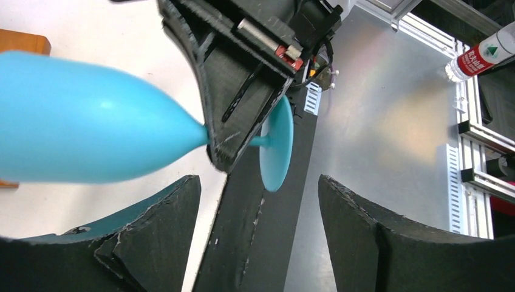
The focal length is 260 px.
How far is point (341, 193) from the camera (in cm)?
11.0
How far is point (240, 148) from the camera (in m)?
0.193
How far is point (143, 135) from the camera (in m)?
0.155
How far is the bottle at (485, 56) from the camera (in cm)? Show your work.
Actual span: about 6.2 cm
Opposite edges: (478, 44), (492, 66)
Span in pixels = sqrt((492 - 478)^2 + (66 - 44)^2) = 26 px
Depth = focal length * actual span / span in pixels = 260 * 6.2 / 26 = 62.0 cm
